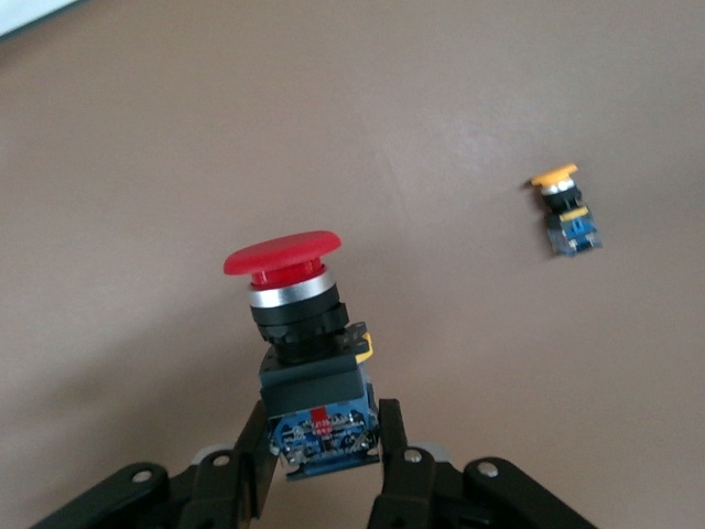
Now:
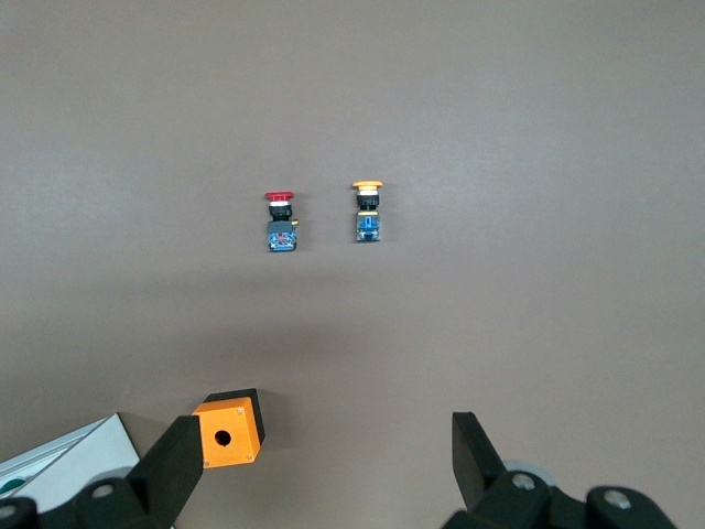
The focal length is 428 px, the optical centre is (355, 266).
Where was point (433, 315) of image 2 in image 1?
[691, 318]
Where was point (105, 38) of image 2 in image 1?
[132, 114]
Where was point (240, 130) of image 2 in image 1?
[348, 167]
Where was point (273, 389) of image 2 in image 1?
hidden
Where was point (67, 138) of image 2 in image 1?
[129, 259]
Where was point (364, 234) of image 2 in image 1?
[575, 245]
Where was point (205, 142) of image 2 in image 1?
[307, 200]
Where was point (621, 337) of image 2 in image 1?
out of view
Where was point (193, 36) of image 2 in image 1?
[244, 67]
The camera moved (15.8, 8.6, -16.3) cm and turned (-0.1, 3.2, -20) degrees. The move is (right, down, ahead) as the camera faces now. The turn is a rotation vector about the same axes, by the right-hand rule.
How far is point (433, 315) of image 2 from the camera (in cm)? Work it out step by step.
Match in image 1: (691, 318)
Lens distortion: small
Without the rotation = (691, 318) rotated by (0.1, -3.2, 20) degrees = (618, 419)
Disparity in x = 618 − 433 = 185 px
Pixels from centre = 618 − 355 = 263 px
Depth = (focal length × move right − pixels from centre × move ahead) ÷ disparity = (428 × 15.8 − 263 × (-16.3)) ÷ 185 = (6762.4 − (-4286.9)) ÷ 185 = 11049.3 ÷ 185 = 59.7 cm
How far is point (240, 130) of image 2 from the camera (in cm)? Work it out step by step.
Match in image 1: (348, 167)
Lens distortion: small
Without the rotation = (348, 167) rotated by (0.1, -3.2, 20) degrees = (359, 166)
Disparity in x = 359 − 240 = 119 px
Pixels from centre = 359 − 355 = 4 px
Depth = (focal length × move right − pixels from centre × move ahead) ÷ disparity = (428 × 15.8 − 4 × (-16.3)) ÷ 119 = (6762.4 − (-65.2)) ÷ 119 = 6827.6 ÷ 119 = 57.4 cm
